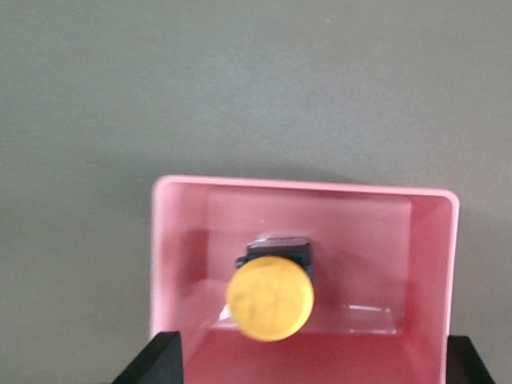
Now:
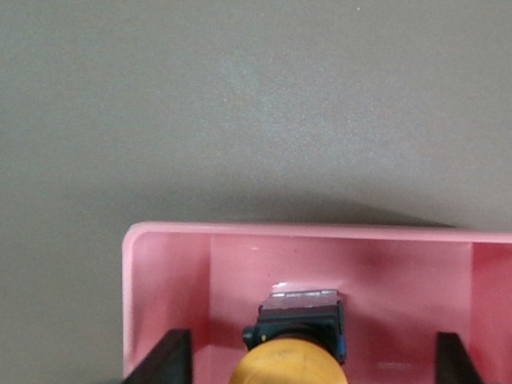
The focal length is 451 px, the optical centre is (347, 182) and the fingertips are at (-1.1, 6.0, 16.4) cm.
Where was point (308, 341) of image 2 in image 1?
[285, 260]
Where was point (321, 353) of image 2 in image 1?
[293, 265]
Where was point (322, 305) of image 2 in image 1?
[295, 245]
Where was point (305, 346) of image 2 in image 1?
[283, 260]
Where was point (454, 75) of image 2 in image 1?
[401, 75]
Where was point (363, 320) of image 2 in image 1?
[328, 262]
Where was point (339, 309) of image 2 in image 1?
[308, 248]
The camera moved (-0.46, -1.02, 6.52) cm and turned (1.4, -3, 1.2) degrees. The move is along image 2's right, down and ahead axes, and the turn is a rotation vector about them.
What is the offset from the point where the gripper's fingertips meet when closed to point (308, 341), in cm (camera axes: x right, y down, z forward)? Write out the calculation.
In image 1: (285, 260)
Lens distortion: small
Corrected for the turn = (285, 260) rotated by (-1.4, 3, -1.2) degrees = (310, 272)
Disparity in y = 272 - 341 = -69 px
Pixels from centre = 272 - 182 = 90 px
Depth = (focal length * move down - pixels from centre * move ahead) / disparity = (451 * (-1.02) - 90 * 6.52) / (-69) = (-460.02 - 586.8) / (-69) = -1046.82 / (-69) = 15.2 cm
Right of the camera = (x - centre x) * depth / focal length = (308 - 347) * 15.2 / 451 = -1.3 cm
Down from the camera = (y - centre y) * depth / focal length = (341 - 182) * 15.2 / 451 = 5.4 cm
Offset = (right, down, depth) - fingertips = (-1.3, 5.4, 15.2) - (-1.1, 6.0, 16.4) = (-0.2, -0.6, -1.2) cm
Between the fingers? yes
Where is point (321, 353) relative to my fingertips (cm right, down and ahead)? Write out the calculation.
In image 1: (293, 265)
Lens distortion: small
Corrected for the turn = (293, 265) rotated by (-1.4, 3, -1.2) degrees = (318, 277)
Disparity in y = 277 - 353 = -76 px
Pixels from centre = 277 - 182 = 95 px
Depth = (focal length * move down - pixels from centre * move ahead) / disparity = (451 * (-1.02) - 95 * 6.52) / (-76) = (-460.02 - 619.4) / (-76) = -1079.42 / (-76) = 14.2 cm
Right of the camera = (x - centre x) * depth / focal length = (321 - 347) * 14.2 / 451 = -0.8 cm
Down from the camera = (y - centre y) * depth / focal length = (353 - 182) * 14.2 / 451 = 5.4 cm
Offset = (right, down, depth) - fingertips = (-0.8, 5.4, 14.2) - (-1.1, 6.0, 16.4) = (0.3, -0.6, -2.2) cm
Between the fingers? yes
